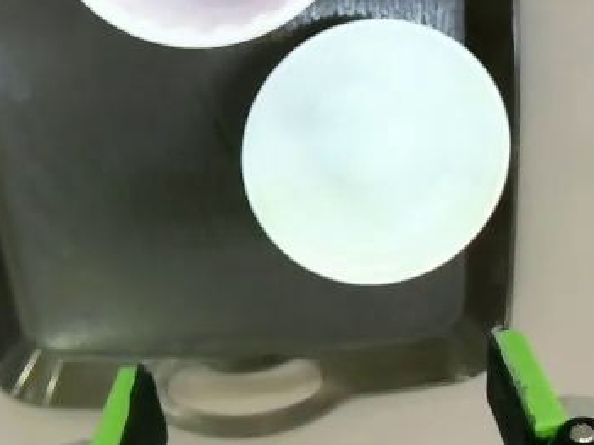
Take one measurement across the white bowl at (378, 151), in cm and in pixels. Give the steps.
Actual span ≈ 12.5 cm
Edge pixels: (376, 21), (376, 283)
Span in the image = 283 − 21 = 262 px
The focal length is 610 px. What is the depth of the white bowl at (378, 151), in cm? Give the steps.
Distance from the camera = focal length × actual span ÷ span in the image = 610 × 12.5 ÷ 262 = 29.1 cm
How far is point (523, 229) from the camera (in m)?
0.326
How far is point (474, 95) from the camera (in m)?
0.273
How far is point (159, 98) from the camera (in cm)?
28.4
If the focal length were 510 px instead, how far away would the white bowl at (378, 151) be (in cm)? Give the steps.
Distance from the camera = focal length × actual span ÷ span in the image = 510 × 12.5 ÷ 262 = 24.3 cm
